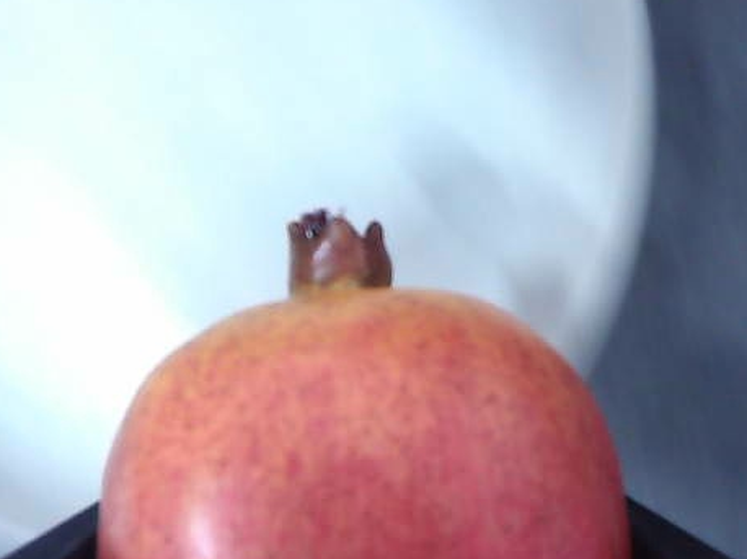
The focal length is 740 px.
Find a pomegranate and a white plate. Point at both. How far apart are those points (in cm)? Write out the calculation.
Pomegranate: pixel (364, 530), depth ≈ 8.2 cm
White plate: pixel (80, 139), depth ≈ 18.2 cm
Gap across the image ≈ 9.9 cm
Depth gap = 18.2 − 8.2 = 10.0 cm
Straight-line distance = √(gap across the image² + depth gap²) = √(9.9² + 10.0²) = 14.1 cm
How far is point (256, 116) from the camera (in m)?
0.177
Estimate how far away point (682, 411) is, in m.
0.173
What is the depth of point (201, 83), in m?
0.177
